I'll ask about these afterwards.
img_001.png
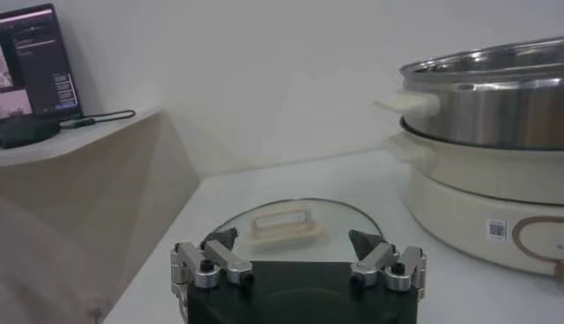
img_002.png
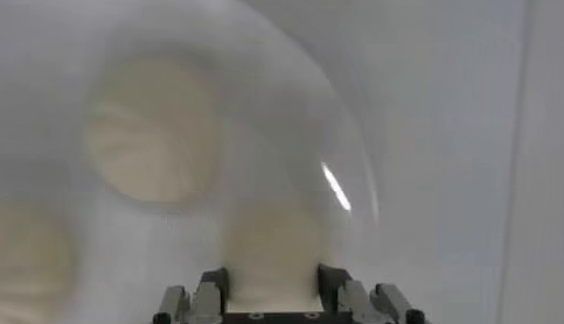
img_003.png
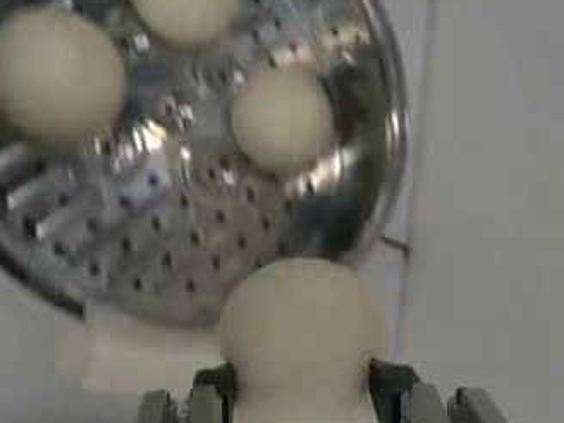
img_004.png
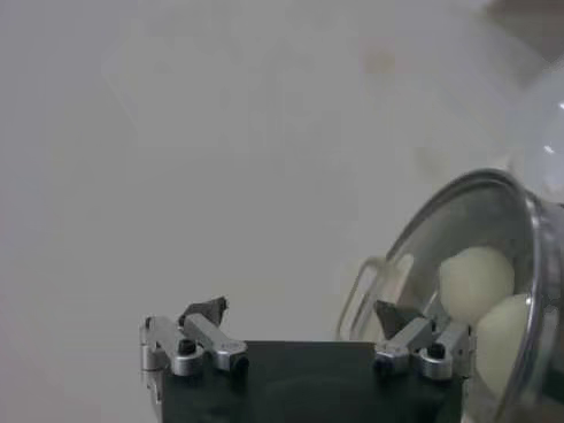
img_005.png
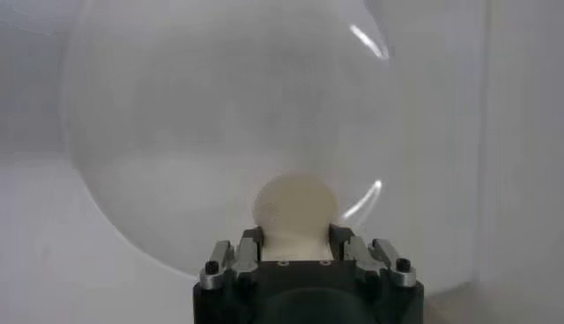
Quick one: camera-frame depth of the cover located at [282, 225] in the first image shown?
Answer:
Approximately 40.0 centimetres.
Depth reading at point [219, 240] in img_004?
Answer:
Approximately 68.3 centimetres.
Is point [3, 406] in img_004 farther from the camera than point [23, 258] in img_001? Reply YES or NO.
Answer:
NO.
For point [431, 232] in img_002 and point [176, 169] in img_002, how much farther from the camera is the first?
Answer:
Approximately 10.0 centimetres.
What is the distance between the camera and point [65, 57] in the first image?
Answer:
Approximately 65.0 centimetres.
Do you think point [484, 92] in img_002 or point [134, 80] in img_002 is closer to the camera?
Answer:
Point [134, 80] in img_002.
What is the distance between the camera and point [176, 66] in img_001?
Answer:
Approximately 68.8 centimetres.
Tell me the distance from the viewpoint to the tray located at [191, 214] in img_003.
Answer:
Approximately 38.5 centimetres.
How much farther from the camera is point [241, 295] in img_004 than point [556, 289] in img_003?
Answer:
15.6 centimetres.
